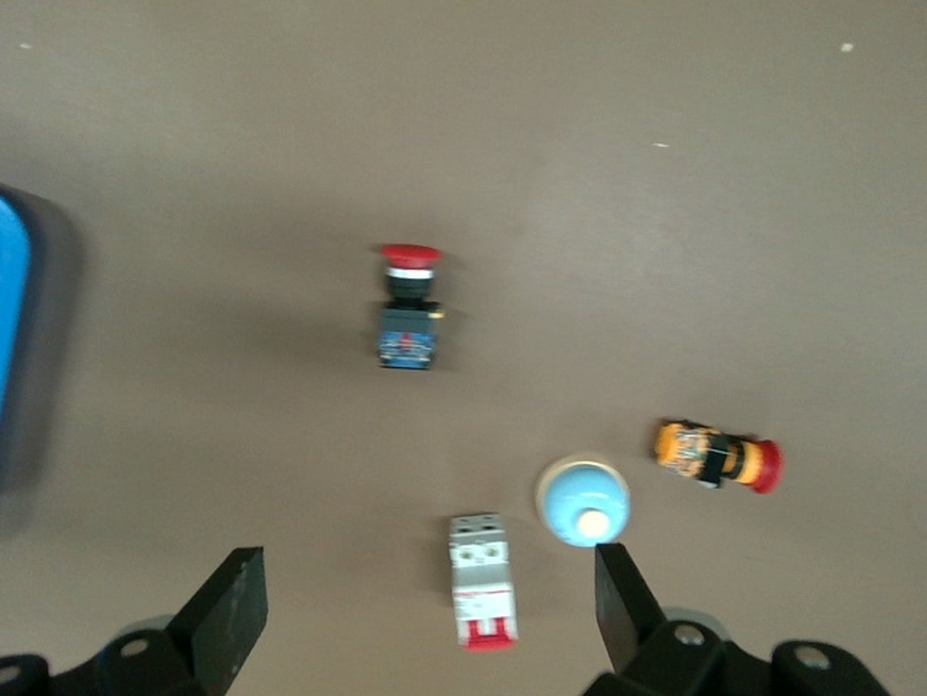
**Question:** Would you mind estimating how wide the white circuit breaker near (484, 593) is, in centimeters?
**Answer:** 3.7 cm

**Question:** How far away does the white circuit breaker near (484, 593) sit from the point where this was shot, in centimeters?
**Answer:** 36.2 cm

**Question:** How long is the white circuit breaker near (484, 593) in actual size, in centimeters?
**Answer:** 8.7 cm

